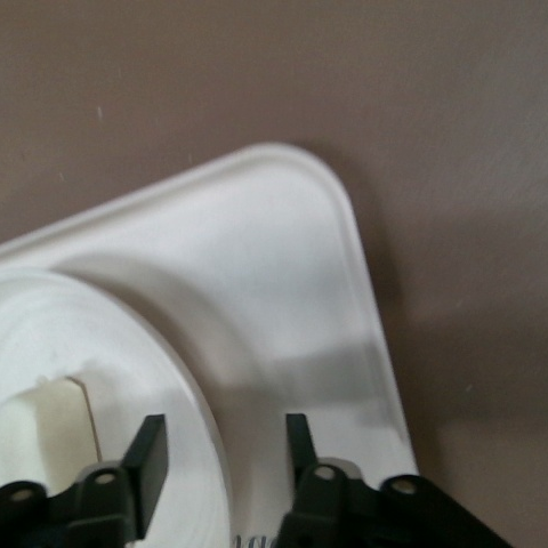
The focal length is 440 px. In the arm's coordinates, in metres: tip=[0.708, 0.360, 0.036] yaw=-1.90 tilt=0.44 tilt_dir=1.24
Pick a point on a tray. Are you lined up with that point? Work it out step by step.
Tray: at (274, 263)
Where the gripper would land: (261, 403)
Gap right in the picture ≈ 0.006 m
Gap up in the picture ≈ 0.062 m
Picture right, in the arm's axes = (cos(yaw), sin(yaw)) = (cos(-1.90), sin(-1.90)) = (-0.323, -0.946)
Picture up, in the arm's axes = (-sin(yaw), cos(yaw)) = (0.946, -0.323)
Move = gap right × picture right + gap up × picture up = 0.006 × (-0.323, -0.946) + 0.062 × (0.946, -0.323) = (0.057, -0.026) m
New position = tip + move = (0.708, 0.360) + (0.057, -0.026) = (0.765, 0.334) m
Length of the move = √(0.057² + (-0.026)²) = 0.063 m
Lined up (within 0.02 m)? 0.063 ≥ 0.02, so no
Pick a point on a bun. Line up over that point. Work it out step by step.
Bun: at (40, 428)
Where the gripper would land: (261, 403)
Gap right in the picture ≈ -0.107 m
Gap up in the picture ≈ -0.020 m
Picture right, in the arm's axes = (cos(yaw), sin(yaw)) = (cos(-1.90), sin(-1.90)) = (-0.323, -0.946)
Picture up, in the arm's axes = (-sin(yaw), cos(yaw)) = (0.946, -0.323)
Move = gap right × picture right + gap up × picture up = -0.107 × (-0.323, -0.946) + (-0.020) × (0.946, -0.323) = (0.016, 0.108) m
New position = tip + move = (0.708, 0.360) + (0.016, 0.108) = (0.724, 0.468) m
Length of the move = √(0.016² + 0.108²) = 0.109 m
Already lined up (within 0.02 m)? 0.109 ≥ 0.02, so no
